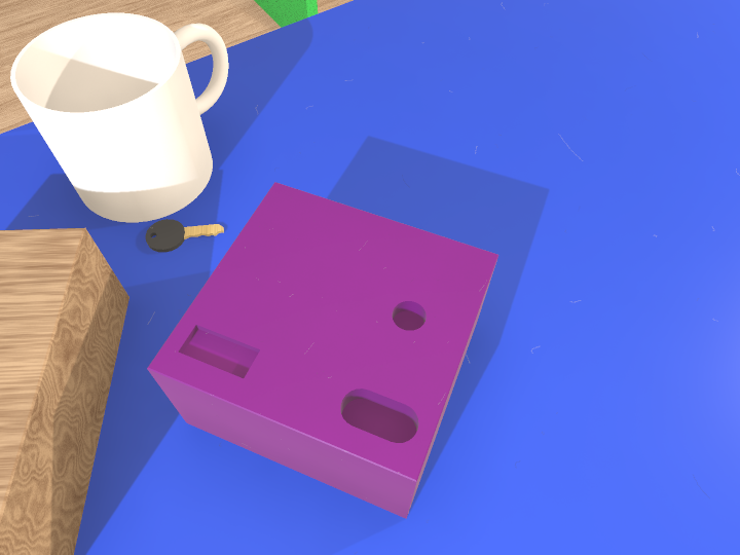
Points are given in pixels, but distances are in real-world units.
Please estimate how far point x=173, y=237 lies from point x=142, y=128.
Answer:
0.069 m
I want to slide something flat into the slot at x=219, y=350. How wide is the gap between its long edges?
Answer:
0.014 m
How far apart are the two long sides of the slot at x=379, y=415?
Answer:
0.016 m
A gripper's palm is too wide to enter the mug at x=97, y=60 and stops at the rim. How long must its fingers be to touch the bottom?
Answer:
0.080 m
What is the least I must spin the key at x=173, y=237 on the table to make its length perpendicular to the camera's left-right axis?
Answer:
65 deg
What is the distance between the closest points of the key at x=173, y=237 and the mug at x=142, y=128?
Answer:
0.004 m
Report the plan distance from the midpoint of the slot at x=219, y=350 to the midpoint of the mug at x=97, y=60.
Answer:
0.183 m
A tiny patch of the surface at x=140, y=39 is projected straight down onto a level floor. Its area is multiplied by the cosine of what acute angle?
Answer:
90 deg
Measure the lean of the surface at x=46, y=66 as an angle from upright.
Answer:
0 deg
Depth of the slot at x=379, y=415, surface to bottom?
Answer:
0.010 m
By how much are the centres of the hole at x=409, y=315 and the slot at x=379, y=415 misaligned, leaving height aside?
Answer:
0.046 m
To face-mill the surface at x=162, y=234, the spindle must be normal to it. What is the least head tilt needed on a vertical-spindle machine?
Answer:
0 deg
